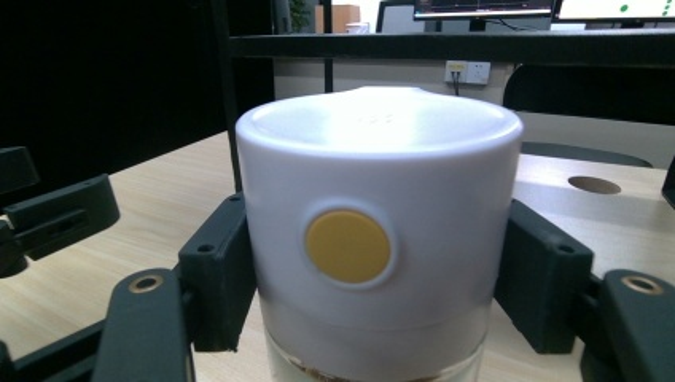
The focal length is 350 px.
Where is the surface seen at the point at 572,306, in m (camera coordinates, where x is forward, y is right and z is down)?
(0.071, 0.048, 0.024)

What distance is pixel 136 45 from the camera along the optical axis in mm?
1235

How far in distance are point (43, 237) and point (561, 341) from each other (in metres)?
0.225

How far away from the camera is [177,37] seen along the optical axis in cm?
139.4

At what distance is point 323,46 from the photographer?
0.309 metres

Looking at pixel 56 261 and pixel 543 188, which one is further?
pixel 543 188

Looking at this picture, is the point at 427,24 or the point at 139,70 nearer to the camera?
the point at 139,70

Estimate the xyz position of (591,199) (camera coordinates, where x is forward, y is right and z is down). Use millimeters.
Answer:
(389, 288, 10)

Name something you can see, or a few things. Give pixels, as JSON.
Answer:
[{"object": "canister", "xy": [374, 239]}]

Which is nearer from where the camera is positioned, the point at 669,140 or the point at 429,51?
the point at 429,51

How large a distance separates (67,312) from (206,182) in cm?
21.1

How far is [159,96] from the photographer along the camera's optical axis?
53.32 inches

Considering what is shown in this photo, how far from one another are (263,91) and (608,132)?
1243 millimetres

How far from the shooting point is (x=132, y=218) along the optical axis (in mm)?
341

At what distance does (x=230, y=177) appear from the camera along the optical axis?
1.434 ft

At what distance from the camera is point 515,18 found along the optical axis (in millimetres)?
1526

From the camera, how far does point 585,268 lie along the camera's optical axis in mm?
68

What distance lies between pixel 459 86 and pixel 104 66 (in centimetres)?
128.7
